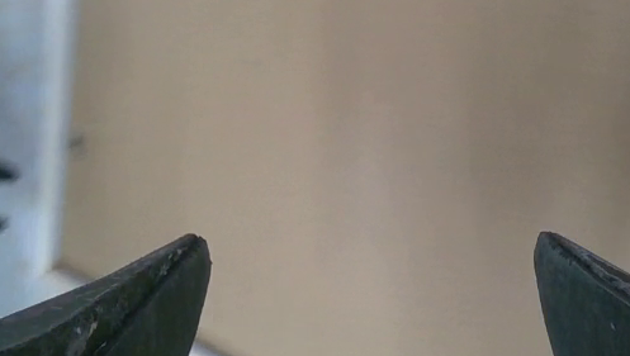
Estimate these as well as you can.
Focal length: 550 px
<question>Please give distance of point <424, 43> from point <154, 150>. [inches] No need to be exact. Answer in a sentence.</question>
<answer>Point <154, 150> lies at a distance from point <424, 43> of about 8 inches.</answer>
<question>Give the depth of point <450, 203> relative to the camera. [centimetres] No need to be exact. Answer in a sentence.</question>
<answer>The camera is separated from point <450, 203> by 27 centimetres.</answer>
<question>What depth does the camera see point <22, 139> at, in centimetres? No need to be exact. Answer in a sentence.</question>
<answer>From the viewpoint of this photo, point <22, 139> is 49 centimetres away.</answer>
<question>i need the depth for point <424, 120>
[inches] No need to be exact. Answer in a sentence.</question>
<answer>From the lens, point <424, 120> is about 11 inches away.</answer>
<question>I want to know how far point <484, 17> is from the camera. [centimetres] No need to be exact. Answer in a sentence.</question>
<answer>From the viewpoint of this photo, point <484, 17> is 25 centimetres away.</answer>
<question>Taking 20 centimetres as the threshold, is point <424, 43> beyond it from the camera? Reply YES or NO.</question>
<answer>YES</answer>
